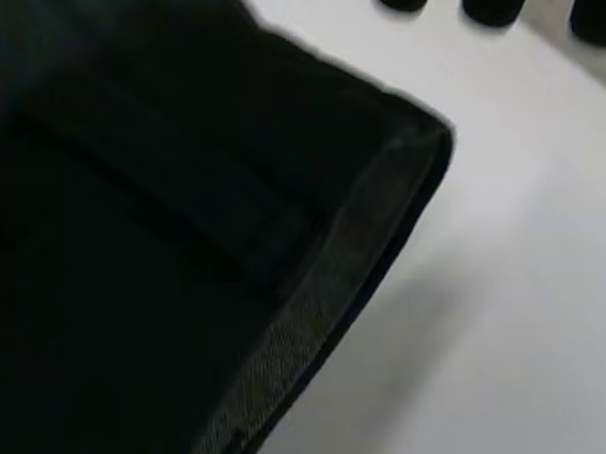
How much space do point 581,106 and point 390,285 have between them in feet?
0.949

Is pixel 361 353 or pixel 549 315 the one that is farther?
pixel 549 315

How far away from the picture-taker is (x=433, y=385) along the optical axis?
209 mm

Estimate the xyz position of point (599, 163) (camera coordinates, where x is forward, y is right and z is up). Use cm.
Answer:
(40.0, 16.7, 3.6)

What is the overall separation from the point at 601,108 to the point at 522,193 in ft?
0.624

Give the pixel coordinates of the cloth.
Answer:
(81, 345)

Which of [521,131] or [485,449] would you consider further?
[521,131]

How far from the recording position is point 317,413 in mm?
182

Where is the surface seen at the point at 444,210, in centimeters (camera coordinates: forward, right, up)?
(28.3, 5.6, 0.7)

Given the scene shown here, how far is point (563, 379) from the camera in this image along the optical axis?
0.240m

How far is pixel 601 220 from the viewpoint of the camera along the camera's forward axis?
1.131 feet

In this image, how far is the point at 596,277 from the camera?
300mm

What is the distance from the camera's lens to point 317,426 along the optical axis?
0.179 meters

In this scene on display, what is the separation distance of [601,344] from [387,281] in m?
0.095

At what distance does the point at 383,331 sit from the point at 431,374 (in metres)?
0.019

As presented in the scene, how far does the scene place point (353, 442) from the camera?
181mm

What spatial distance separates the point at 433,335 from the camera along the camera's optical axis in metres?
0.225

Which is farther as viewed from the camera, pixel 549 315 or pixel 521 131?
pixel 521 131
